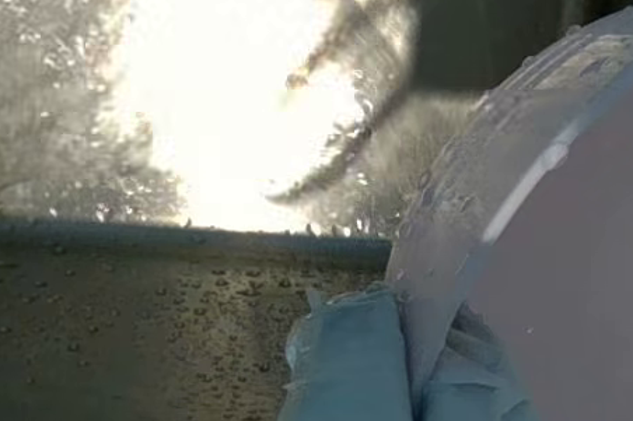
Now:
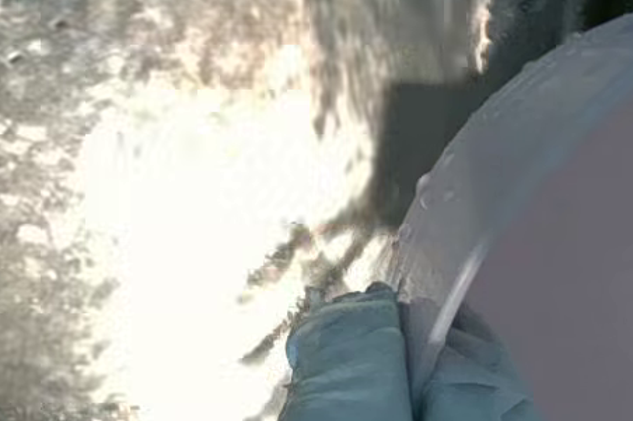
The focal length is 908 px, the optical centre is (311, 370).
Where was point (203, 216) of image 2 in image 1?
out of view
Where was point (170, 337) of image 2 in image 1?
[184, 91]
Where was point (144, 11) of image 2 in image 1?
out of view
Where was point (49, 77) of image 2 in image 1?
out of view
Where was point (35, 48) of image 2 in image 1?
out of view
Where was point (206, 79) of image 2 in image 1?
out of view
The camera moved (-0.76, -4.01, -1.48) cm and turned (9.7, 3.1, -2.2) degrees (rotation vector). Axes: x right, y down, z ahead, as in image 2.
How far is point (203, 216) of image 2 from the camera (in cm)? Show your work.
Match in image 1: out of view, so can't triangulate
Depth ≈ 40.4 cm
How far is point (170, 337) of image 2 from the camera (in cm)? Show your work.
Match in image 1: (184, 91)
Lens distortion: small
Corrected for the turn = (184, 91) rotated by (-9.7, -3.1, 2.2) degrees = (147, 245)
Disparity in y = 245 - 337 = -92 px
Pixels from centre = 245 - 370 = -125 px
Depth = (focal length × move down - pixels from centre × move ahead) / disparity = (908 × (-4.01) - (-125) × (-1.48)) / (-92) = (-3641.08 - 185) / (-92) = -3826.08 / (-92) = 41.6 cm
